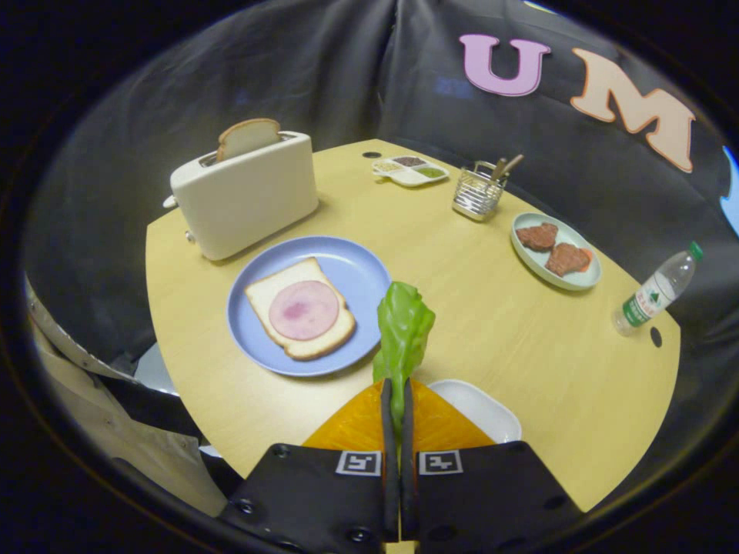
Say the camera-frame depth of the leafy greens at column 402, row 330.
About 14.1 centimeters.
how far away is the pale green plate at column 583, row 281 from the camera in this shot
About 33.2 centimeters.
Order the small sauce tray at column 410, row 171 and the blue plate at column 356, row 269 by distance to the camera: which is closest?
The blue plate.
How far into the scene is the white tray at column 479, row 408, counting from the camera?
About 21.2 centimeters.
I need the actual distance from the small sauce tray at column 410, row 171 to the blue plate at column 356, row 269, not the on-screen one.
About 36.3 centimeters.
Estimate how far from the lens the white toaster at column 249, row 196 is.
About 31.0 centimeters.
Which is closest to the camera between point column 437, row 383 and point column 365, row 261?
Point column 437, row 383.
